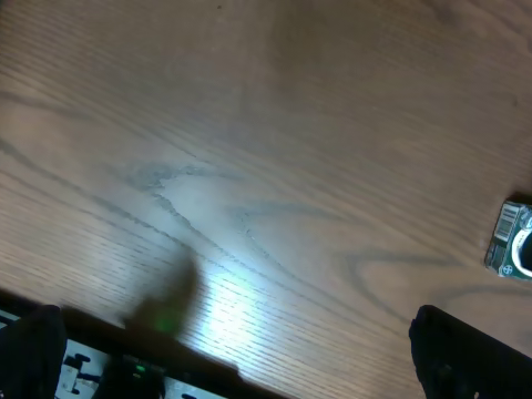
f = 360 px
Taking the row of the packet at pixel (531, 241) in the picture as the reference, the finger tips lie below it.
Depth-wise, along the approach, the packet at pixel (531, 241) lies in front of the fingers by 18.4 cm.
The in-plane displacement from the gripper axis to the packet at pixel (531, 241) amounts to 25.1 cm right and 9.1 cm down.
